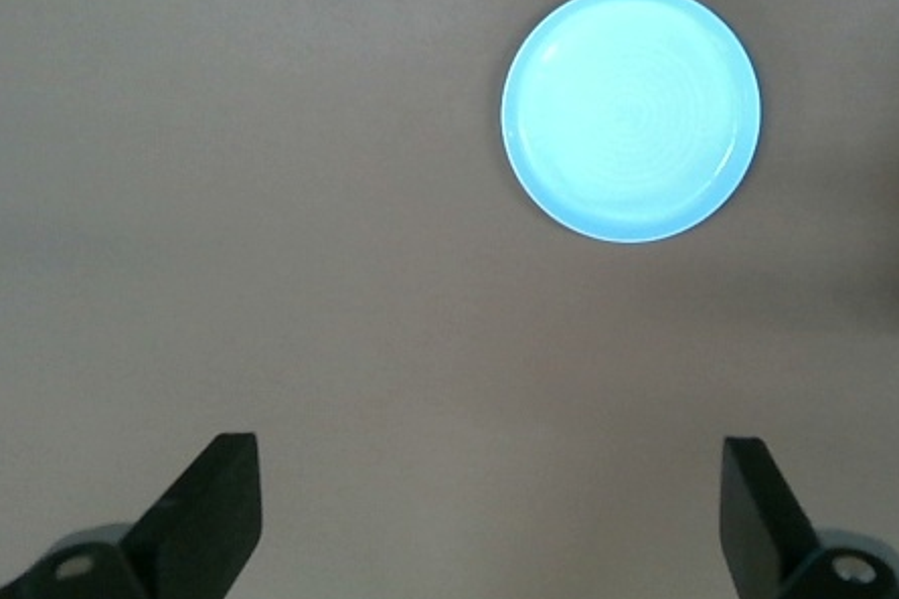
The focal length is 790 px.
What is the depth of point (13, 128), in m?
0.620
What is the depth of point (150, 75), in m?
0.606
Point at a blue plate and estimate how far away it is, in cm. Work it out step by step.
Pixel: (634, 96)
Edge pixels: (503, 114), (760, 114)
Size in pixels = 760 - 503 = 257 px
Actual size ≈ 18.6 cm
Depth = focal length · actual size / size in pixels = 790 · 18.6 / 257 = 57.2 cm
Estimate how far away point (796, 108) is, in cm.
57.7
